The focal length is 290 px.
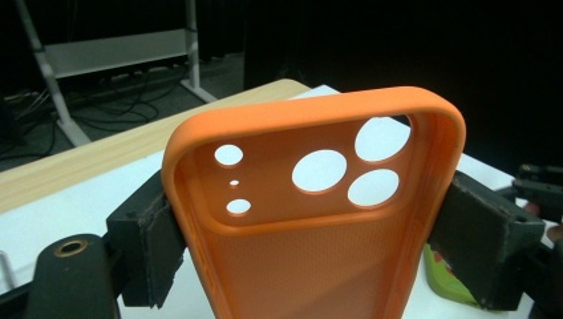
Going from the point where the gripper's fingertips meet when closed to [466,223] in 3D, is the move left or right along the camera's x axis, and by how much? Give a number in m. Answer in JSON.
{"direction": "right", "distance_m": 0.040}

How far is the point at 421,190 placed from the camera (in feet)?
0.284

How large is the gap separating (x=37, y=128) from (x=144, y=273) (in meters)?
1.825

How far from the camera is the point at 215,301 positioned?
0.327 ft

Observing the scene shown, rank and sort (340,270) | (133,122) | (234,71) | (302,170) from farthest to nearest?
(234,71)
(133,122)
(302,170)
(340,270)

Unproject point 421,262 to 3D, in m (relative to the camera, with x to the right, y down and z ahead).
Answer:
(0.151, 0.111, 0.309)

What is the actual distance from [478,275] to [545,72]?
95.0 centimetres

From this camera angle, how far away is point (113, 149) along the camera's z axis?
1.343ft

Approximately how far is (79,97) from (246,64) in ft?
3.269

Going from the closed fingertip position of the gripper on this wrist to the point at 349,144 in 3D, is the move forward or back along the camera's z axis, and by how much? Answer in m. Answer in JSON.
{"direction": "back", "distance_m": 0.033}

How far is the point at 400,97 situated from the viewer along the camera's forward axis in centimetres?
7.0

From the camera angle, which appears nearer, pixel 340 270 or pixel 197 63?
pixel 340 270

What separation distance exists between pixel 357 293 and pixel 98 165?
0.383 metres

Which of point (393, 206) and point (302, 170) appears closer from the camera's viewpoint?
point (393, 206)

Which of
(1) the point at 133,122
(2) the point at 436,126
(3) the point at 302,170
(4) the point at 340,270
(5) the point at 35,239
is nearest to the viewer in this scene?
(2) the point at 436,126

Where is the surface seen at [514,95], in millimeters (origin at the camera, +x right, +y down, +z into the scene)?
(653, -181, 801)

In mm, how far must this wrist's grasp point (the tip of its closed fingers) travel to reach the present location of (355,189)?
282

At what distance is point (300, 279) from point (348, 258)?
0.069 ft

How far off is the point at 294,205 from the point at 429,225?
1.65 inches

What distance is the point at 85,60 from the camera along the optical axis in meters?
1.406

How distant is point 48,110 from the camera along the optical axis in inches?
59.83

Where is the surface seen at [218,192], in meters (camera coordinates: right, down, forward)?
(-0.019, 0.010, 0.086)

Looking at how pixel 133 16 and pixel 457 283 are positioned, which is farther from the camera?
pixel 133 16

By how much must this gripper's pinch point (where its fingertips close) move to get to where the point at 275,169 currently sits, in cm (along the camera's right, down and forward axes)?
(-1.1, -0.5, -3.0)

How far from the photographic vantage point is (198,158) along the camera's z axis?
0.079 meters

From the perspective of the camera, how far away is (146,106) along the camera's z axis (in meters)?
1.697

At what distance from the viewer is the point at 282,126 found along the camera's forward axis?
65 millimetres
